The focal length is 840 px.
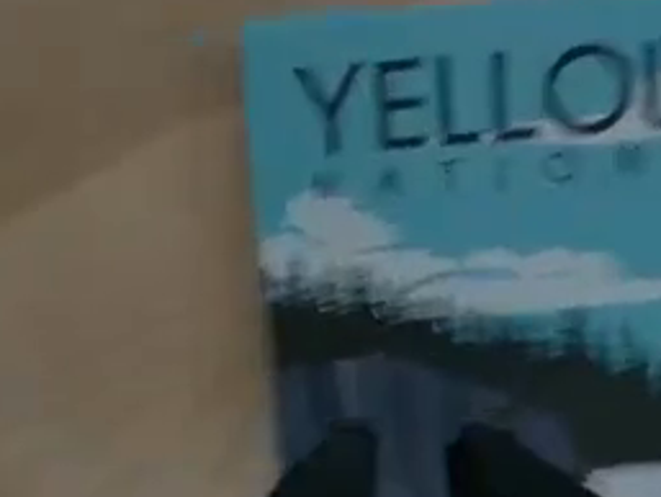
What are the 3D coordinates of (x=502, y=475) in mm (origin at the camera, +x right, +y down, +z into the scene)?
(18, 24, 85)

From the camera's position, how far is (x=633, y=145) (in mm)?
152

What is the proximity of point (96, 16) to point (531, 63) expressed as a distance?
8.2cm

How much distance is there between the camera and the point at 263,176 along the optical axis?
15.5 cm

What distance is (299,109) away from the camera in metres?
0.15

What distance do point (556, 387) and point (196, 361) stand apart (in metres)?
0.07

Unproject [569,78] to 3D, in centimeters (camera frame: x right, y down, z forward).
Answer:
(4.3, -3.0, 15.1)

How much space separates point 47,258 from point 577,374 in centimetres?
10.5

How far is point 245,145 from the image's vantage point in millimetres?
166

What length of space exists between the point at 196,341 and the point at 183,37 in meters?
0.06

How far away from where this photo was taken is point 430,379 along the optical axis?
0.512ft

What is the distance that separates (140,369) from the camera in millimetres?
167

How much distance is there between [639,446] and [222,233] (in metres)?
0.09

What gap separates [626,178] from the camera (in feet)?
0.50

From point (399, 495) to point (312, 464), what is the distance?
0.249 ft

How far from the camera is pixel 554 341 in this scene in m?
0.15

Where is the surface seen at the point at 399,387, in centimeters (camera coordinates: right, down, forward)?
(1.3, 2.6, 15.6)

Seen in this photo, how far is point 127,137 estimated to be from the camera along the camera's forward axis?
164 millimetres
